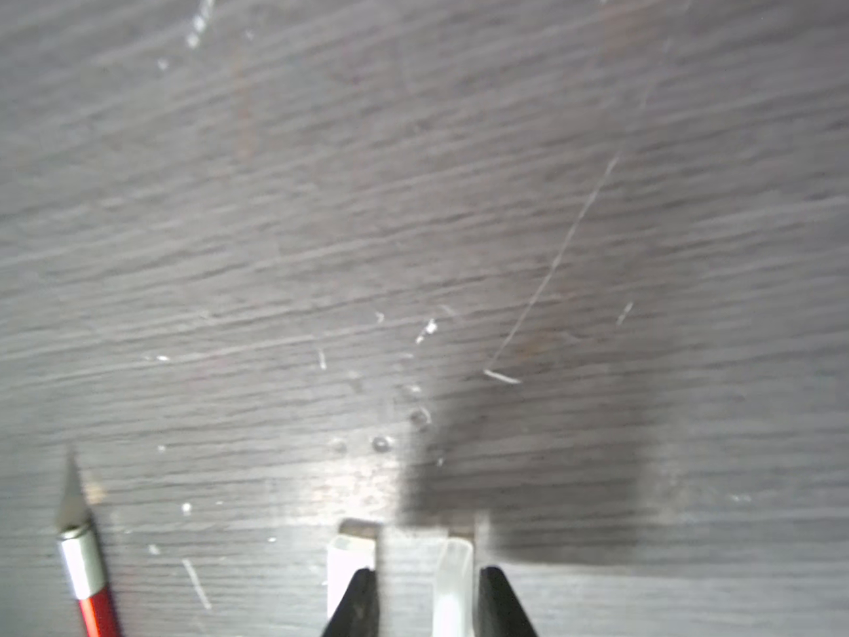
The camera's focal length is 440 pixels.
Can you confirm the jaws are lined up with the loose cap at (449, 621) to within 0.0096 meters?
nope
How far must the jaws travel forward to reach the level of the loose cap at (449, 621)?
0.6 centimeters
